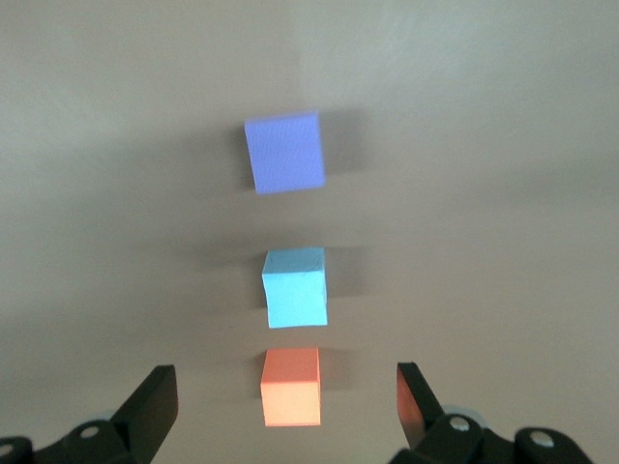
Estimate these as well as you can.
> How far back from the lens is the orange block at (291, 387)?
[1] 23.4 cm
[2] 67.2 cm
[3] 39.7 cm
[3]
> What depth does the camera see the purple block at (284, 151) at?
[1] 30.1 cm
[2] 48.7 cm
[1]
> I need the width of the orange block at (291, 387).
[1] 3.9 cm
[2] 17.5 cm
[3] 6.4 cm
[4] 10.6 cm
[3]
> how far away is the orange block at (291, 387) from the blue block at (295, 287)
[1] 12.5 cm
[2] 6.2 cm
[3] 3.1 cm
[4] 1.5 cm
[1]
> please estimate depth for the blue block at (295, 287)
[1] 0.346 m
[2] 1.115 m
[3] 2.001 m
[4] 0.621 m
[1]
